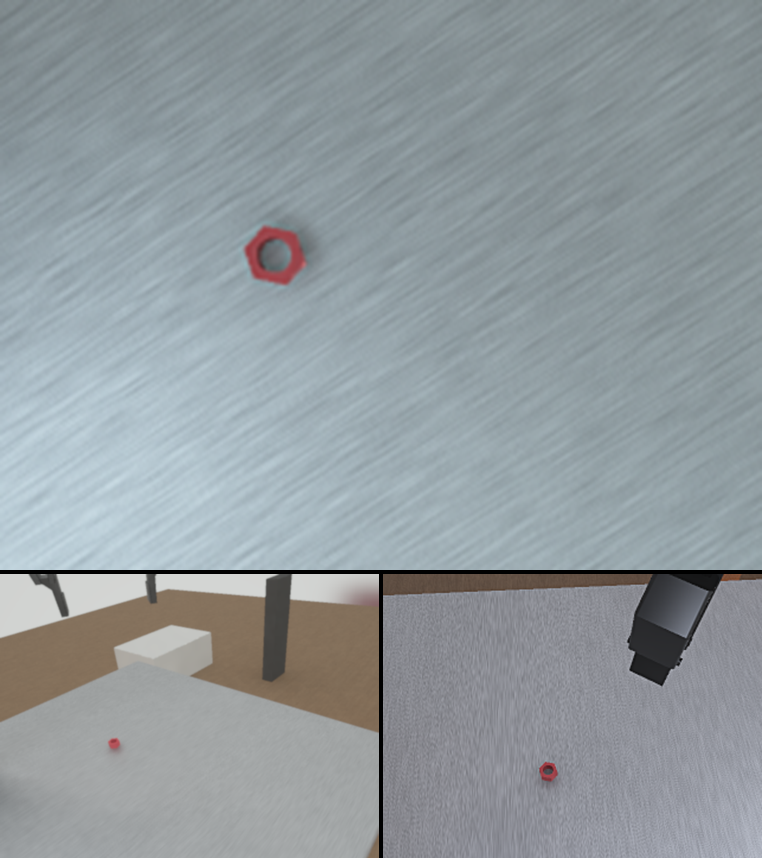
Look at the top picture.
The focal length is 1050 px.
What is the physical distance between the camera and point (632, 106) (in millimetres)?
393

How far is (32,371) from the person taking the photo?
15.72 inches

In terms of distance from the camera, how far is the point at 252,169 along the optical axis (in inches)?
15.67

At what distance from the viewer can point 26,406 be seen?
399 mm

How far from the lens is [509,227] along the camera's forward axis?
1.291ft

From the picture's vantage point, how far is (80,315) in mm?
399

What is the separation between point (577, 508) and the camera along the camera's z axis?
0.390 meters

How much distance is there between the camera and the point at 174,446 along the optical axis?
0.396 metres
